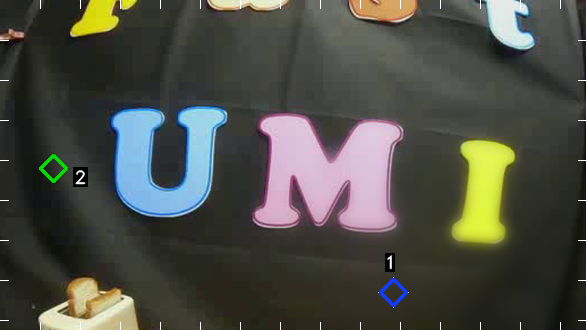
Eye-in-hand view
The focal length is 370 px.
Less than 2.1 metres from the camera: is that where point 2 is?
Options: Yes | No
Yes
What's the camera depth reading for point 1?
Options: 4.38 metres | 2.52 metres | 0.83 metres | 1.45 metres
0.83 metres
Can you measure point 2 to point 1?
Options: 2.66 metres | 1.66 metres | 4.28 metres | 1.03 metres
1.03 metres
